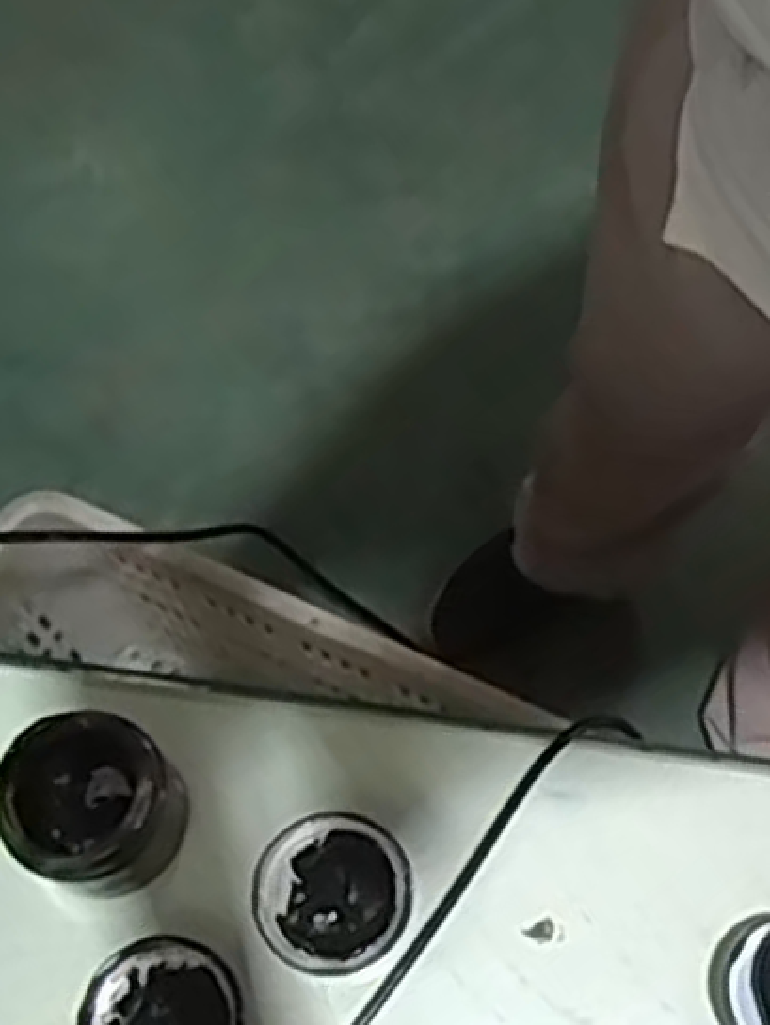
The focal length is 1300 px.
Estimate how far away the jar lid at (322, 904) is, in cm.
53.6
